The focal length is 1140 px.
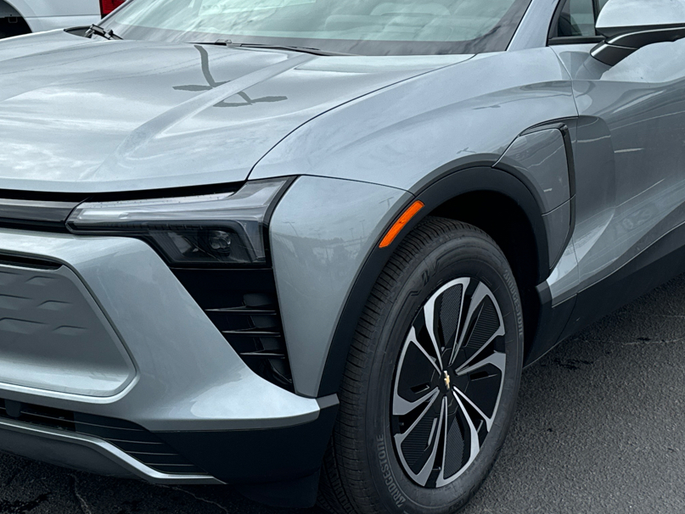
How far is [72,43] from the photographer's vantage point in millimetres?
3752

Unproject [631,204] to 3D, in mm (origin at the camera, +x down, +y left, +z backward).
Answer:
(-164, -902, -3582)

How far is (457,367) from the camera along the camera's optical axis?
2988mm

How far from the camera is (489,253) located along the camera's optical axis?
2.98 m

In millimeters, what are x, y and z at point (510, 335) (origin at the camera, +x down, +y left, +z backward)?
(214, -460, -3152)

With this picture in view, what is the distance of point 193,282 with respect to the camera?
7.98 feet

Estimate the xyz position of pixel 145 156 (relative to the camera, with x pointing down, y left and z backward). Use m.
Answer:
(-0.22, 0.43, -2.50)

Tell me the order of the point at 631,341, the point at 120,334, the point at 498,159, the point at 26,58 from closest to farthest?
1. the point at 120,334
2. the point at 498,159
3. the point at 26,58
4. the point at 631,341

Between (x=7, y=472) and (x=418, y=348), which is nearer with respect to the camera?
(x=418, y=348)

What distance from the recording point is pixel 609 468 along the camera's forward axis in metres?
3.42

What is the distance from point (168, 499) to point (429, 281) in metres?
1.04

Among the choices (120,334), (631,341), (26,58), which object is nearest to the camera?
(120,334)

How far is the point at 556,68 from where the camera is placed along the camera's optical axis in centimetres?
325

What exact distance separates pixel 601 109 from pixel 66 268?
5.66ft

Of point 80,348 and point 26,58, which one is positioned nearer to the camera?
point 80,348

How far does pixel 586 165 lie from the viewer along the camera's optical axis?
10.9ft

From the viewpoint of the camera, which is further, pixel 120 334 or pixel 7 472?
pixel 7 472

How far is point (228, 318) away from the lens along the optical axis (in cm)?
246

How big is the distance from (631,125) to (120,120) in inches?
64.6

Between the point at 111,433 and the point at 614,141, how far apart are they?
5.82 feet

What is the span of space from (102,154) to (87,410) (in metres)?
0.56

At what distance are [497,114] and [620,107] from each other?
25.2 inches

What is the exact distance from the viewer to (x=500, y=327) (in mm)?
3111
